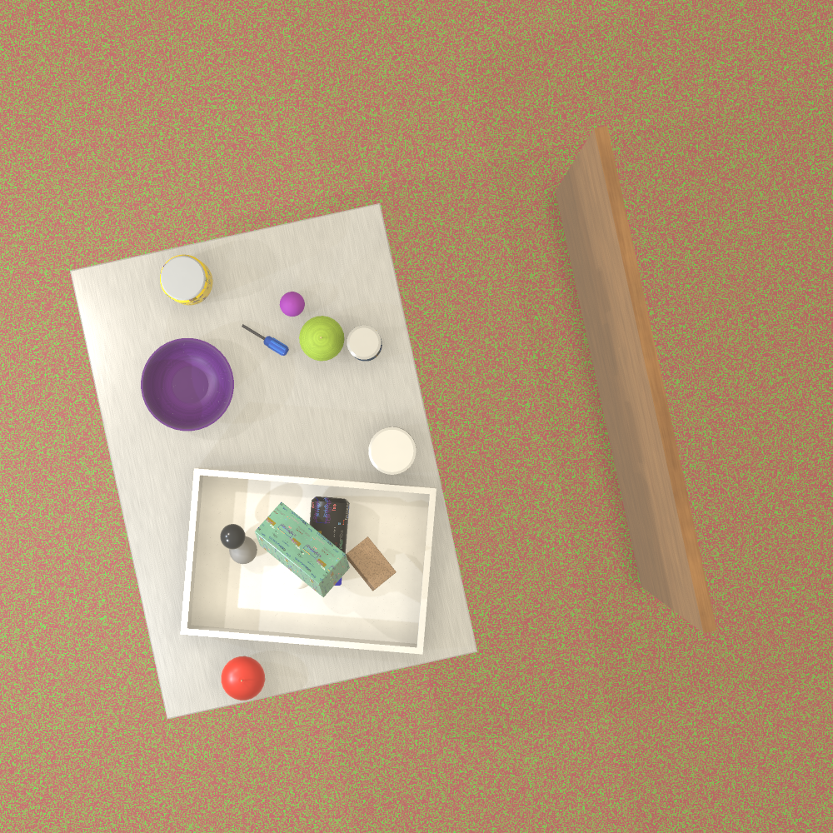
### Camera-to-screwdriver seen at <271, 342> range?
14.4ft

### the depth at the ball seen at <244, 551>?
14.3ft

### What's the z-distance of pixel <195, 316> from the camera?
14.5ft

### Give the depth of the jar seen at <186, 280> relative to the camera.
14.0ft

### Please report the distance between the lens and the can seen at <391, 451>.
14.1ft

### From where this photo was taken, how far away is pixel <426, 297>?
16.9ft

